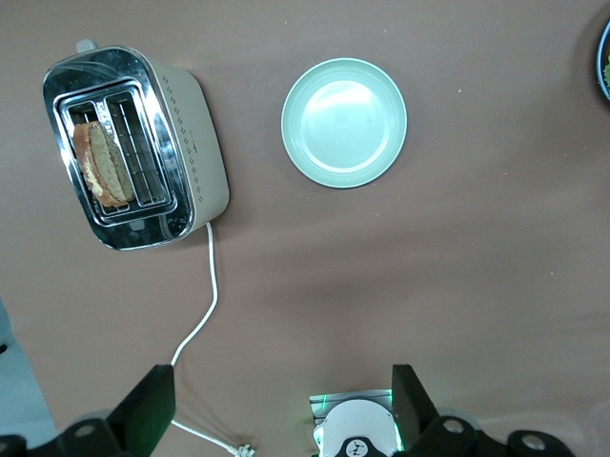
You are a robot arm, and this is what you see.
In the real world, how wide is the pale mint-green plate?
The pale mint-green plate: about 7.8 in.
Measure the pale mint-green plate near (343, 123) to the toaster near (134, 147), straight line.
The distance is about 12.4 in.
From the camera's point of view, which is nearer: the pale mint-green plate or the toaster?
That would be the toaster.
